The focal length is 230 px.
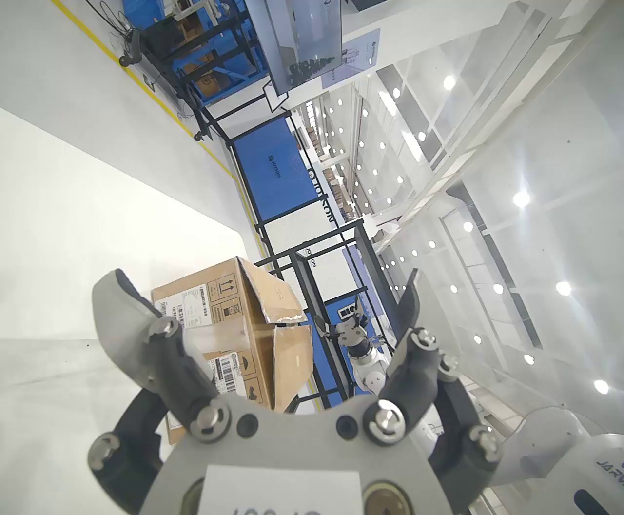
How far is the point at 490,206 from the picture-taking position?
412.4 centimetres

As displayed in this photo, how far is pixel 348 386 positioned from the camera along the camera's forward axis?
3.641 feet

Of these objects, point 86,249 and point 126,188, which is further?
point 126,188

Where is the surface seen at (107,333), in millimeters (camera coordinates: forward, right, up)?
(79, -67, -25)

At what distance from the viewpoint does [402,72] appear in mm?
3904

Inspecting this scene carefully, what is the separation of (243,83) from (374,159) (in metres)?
3.619

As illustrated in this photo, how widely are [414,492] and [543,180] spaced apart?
4990 millimetres

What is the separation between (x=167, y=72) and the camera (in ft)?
6.906

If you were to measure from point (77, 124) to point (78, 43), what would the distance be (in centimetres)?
68.3

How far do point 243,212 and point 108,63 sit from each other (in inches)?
78.68

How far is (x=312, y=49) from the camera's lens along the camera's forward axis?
2.348 metres

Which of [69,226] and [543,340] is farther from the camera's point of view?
[543,340]

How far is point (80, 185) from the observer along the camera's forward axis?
0.319 m

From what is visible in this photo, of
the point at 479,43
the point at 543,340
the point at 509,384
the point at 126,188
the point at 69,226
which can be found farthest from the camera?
the point at 509,384

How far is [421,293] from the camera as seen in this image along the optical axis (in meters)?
0.105

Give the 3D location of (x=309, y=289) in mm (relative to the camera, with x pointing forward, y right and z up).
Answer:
(1154, 56, -139)

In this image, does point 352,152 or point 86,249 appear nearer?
point 86,249

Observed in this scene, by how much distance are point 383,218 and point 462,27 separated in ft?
10.771

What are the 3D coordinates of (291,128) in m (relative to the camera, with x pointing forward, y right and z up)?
(3.593, -0.104, 2.073)

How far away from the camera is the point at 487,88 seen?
3.138 metres

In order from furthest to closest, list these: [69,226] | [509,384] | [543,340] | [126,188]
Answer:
1. [509,384]
2. [543,340]
3. [126,188]
4. [69,226]

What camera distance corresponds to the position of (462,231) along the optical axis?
471.3cm

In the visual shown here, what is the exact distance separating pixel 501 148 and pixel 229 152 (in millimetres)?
4482
